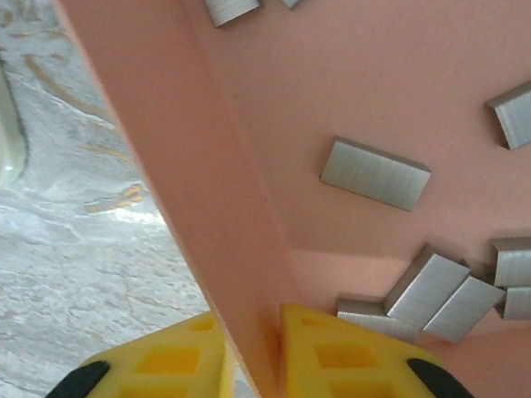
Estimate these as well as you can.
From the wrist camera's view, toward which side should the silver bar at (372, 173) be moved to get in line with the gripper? left
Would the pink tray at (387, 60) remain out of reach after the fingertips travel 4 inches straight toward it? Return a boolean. false
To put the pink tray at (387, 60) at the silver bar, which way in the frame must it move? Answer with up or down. down
